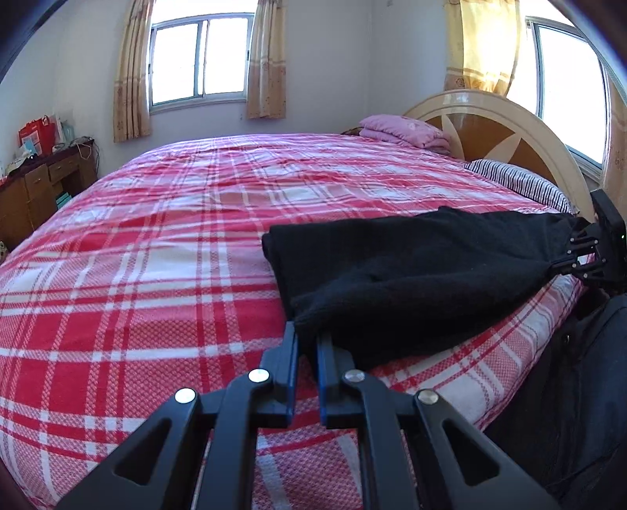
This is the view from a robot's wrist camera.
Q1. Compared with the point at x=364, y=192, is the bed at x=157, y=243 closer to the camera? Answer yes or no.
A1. Yes

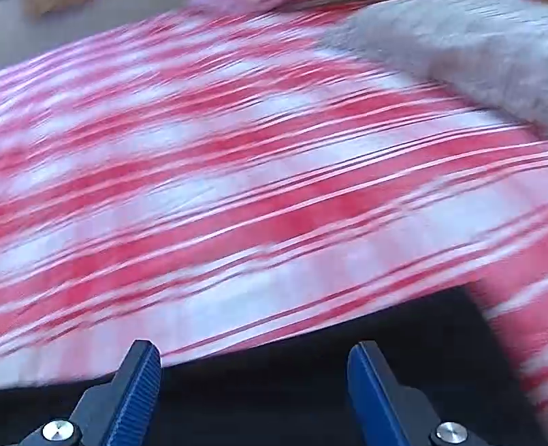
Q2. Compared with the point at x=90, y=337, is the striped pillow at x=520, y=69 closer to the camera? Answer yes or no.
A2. No

